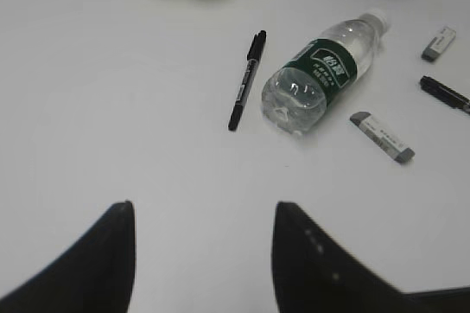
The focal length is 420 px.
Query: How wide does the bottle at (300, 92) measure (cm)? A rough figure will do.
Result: 5 centimetres.
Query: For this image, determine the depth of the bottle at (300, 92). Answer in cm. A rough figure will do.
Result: 38 centimetres.
